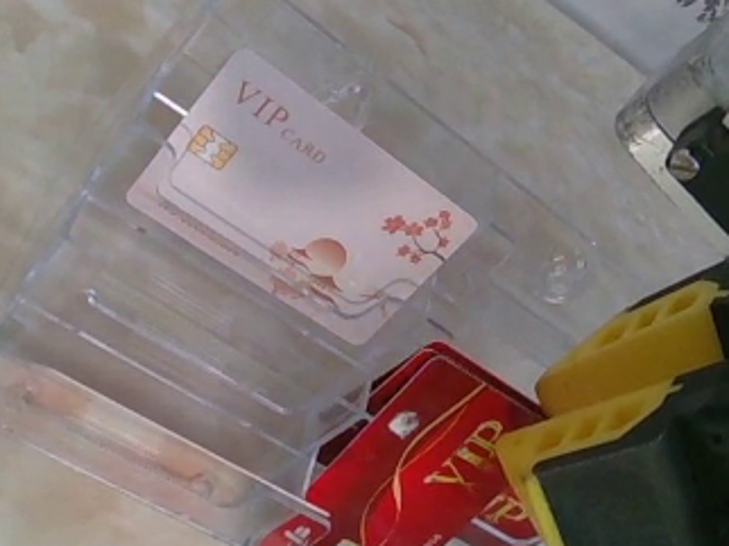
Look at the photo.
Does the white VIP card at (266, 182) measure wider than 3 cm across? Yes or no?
Yes

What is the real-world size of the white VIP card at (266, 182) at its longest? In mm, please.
It comes to about 85 mm.

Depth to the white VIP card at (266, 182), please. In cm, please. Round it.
24 cm from the camera.

